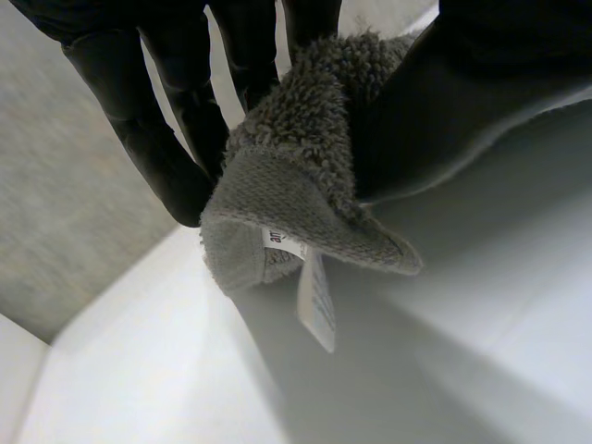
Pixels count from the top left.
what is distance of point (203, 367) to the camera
26.7 centimeters.
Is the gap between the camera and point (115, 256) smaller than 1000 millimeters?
Yes.
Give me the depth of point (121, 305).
48.8 centimeters.
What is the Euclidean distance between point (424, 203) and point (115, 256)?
51.5 centimeters.
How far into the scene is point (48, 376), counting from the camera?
46.1 centimeters.
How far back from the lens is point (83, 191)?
55.2 centimeters.
